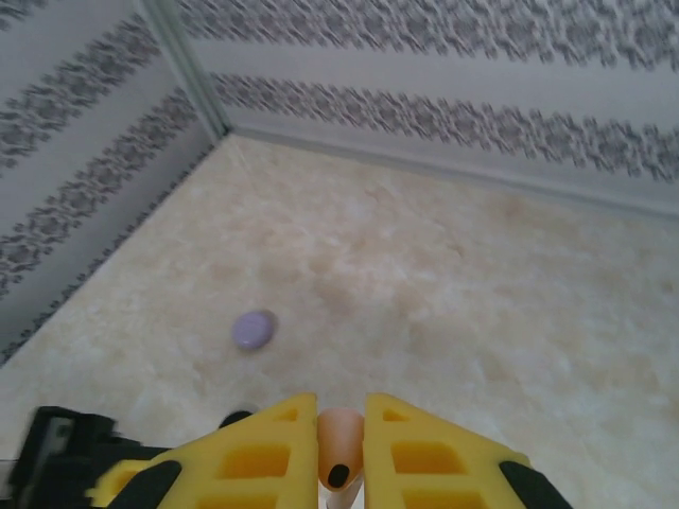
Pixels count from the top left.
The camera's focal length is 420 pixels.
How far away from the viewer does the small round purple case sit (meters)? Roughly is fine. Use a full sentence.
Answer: The camera sees the small round purple case at a depth of 0.51 m.
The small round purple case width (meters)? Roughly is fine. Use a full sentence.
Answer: Edge to edge, the small round purple case spans 0.05 m.
